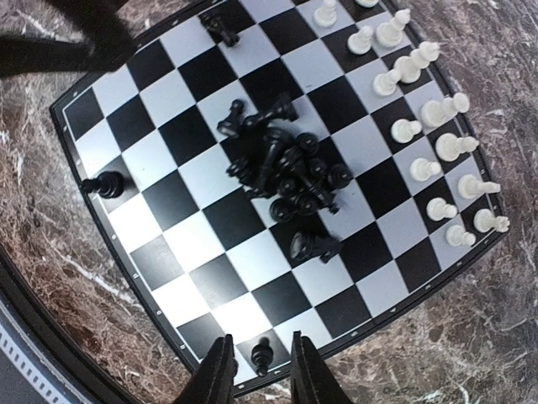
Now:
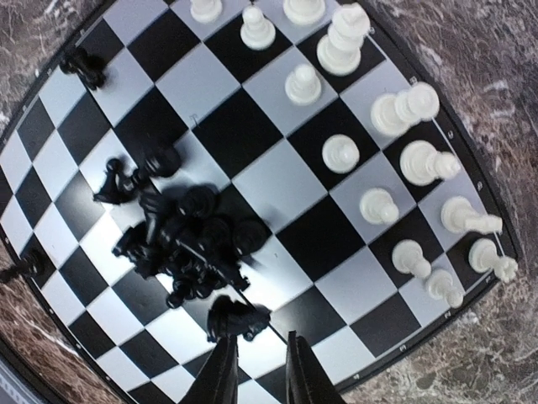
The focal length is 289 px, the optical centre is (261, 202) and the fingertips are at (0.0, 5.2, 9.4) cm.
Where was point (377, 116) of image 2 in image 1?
[426, 112]
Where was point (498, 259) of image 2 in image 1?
[495, 219]
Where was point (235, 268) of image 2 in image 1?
[331, 195]
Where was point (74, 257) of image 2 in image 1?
[166, 181]
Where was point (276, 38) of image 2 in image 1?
[370, 50]
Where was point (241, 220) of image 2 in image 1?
[335, 163]
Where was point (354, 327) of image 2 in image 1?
[398, 261]
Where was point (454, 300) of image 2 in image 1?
[466, 245]
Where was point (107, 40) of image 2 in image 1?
[240, 14]
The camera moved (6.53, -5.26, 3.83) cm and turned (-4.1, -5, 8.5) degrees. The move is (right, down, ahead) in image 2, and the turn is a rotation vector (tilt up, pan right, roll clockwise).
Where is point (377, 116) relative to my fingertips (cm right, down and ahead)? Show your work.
Same point in image 1: (426, 112)
Lens distortion: too large to triangulate
Depth ≈ 11.6 cm
Right of the camera ≈ 5.1 cm
Down from the camera ≈ -3.8 cm
Offset = (right, down, depth) − fingertips = (5.1, -3.8, 11.6) − (0.0, 5.2, 9.4) = (5.1, -9.0, 2.2) cm
Would the fingertips close on that exact spot? no
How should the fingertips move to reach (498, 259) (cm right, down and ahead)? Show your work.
Same point in image 1: (495, 219)
Lens distortion: too large to triangulate
Depth ≈ 10.6 cm
Right of the camera ≈ 11.6 cm
Down from the camera ≈ 2.8 cm
Offset = (right, down, depth) − fingertips = (11.6, 2.8, 10.6) − (0.0, 5.2, 9.4) = (11.6, -2.4, 1.2) cm
Would the fingertips close on that exact spot? no
